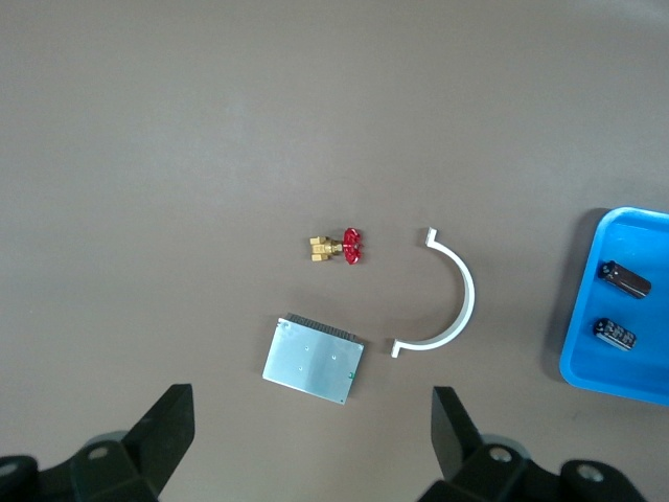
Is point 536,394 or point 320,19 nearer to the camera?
point 320,19

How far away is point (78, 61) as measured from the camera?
0.601 meters

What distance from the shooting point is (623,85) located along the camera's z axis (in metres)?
0.550

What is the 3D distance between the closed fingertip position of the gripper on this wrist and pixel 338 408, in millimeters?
512

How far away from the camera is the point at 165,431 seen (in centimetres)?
12.7

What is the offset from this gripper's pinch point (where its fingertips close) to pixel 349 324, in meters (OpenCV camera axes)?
(0.028, 0.044, 0.459)

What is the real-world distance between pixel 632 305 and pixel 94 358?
840 millimetres

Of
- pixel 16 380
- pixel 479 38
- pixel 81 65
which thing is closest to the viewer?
pixel 479 38

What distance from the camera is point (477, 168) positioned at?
579mm

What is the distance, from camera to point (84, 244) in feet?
2.092

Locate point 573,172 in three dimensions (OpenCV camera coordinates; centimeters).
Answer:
(33.4, -11.8, 57.0)

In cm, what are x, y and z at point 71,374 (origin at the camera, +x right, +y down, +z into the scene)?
(-44.4, 19.9, 66.9)

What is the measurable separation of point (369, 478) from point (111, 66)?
29.71 inches

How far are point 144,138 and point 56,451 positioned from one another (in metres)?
0.552

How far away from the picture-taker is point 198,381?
654 mm

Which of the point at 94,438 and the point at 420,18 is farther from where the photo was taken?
the point at 94,438

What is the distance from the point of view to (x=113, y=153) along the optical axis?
0.615m

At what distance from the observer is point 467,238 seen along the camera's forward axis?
593 mm

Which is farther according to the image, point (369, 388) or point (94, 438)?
point (94, 438)

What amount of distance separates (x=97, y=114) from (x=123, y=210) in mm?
149

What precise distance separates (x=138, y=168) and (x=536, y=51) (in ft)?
1.970

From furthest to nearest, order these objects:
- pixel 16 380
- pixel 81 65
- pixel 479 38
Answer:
pixel 16 380 > pixel 81 65 > pixel 479 38

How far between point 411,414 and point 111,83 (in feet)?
2.241

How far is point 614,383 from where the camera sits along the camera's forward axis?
0.583 meters

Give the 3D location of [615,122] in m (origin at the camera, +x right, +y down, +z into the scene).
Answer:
(0.385, -0.184, 0.557)

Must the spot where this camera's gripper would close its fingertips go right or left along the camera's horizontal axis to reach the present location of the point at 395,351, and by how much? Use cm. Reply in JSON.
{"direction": "right", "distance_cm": 9.5}

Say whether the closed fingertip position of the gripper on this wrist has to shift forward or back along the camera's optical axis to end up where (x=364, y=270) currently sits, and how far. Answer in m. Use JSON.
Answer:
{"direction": "forward", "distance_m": 0.447}
